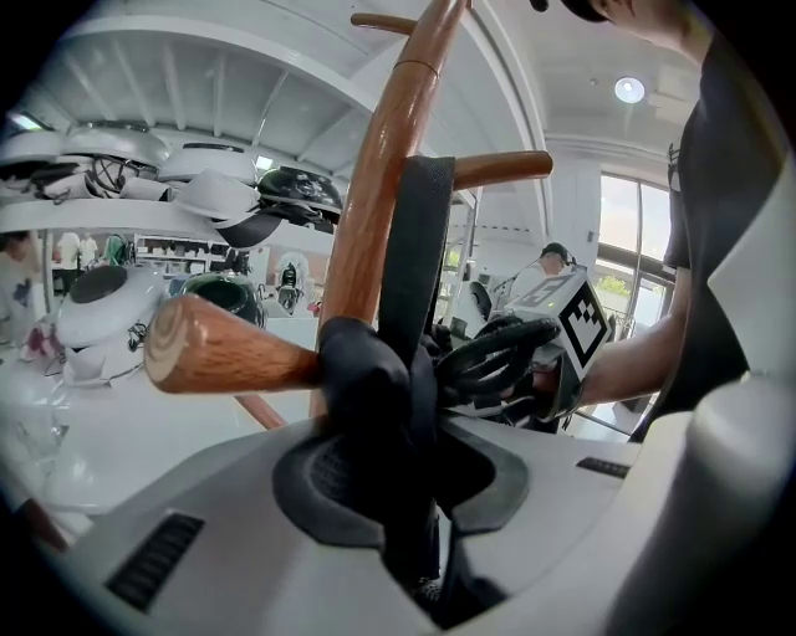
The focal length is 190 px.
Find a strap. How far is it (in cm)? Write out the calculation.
Position in the image: (416, 244)
Edges: (385, 255), (439, 264)
Span in the image = √((439 − 385)² + (264 − 255)²) = 55 px
Real span ≈ 2.6 cm
Depth = focal length × real span / span in the image = 190 × 2.6 / 55 = 9.0 cm
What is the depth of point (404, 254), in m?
0.09
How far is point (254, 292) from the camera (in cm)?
62.8
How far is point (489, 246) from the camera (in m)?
3.86
